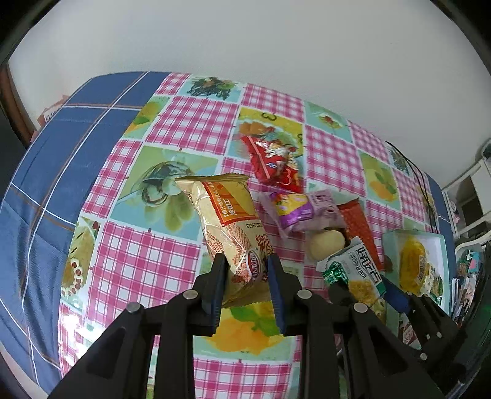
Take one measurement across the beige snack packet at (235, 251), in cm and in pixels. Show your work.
Physical size ≈ 8.8 cm
Edges: (210, 176), (253, 302)
Apparent size = sqrt((253 - 210)^2 + (302 - 176)^2) = 133 px
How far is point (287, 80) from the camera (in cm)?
31.8
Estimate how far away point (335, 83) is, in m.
0.30
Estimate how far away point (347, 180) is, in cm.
28.1
